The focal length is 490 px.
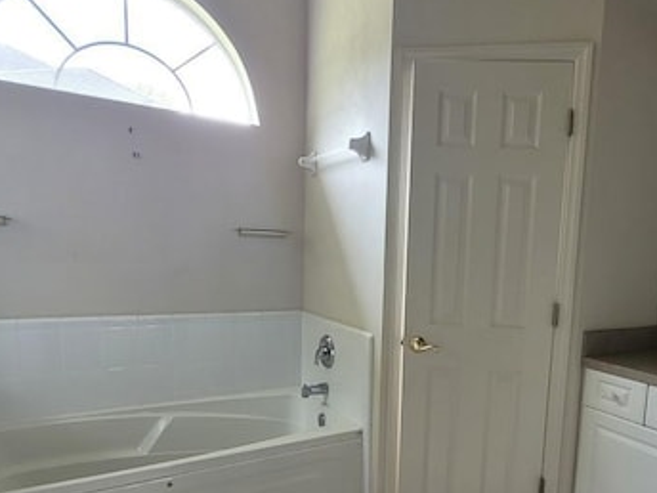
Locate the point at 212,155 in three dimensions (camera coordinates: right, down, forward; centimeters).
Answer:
(-56, -45, 278)

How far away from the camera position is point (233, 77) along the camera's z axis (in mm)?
2911

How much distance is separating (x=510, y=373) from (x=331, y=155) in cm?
136

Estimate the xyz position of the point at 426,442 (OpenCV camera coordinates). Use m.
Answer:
(0.41, 0.82, 1.89)

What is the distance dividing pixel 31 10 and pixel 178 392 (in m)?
1.89

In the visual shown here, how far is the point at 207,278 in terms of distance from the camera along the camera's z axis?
279 cm

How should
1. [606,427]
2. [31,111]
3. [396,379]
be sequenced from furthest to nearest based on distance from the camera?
[31,111]
[396,379]
[606,427]

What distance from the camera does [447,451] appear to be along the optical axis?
1.87 metres

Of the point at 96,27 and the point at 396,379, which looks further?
the point at 96,27

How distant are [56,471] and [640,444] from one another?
8.05 feet

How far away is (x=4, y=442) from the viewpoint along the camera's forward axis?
91.1 inches

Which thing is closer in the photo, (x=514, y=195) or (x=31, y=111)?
(x=514, y=195)

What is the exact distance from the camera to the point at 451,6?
6.32ft

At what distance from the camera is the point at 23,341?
2.47m

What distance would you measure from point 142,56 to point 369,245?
157cm

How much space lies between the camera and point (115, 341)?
2.60 m

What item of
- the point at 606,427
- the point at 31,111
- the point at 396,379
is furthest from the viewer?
the point at 31,111

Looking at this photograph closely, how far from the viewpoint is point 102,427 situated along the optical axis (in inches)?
97.2

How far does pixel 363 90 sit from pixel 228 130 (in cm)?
89

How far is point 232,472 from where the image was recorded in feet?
6.16

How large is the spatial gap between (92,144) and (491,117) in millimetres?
1846

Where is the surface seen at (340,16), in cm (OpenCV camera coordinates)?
(10, -107, 250)

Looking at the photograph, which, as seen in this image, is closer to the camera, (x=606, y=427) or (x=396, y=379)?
(x=606, y=427)
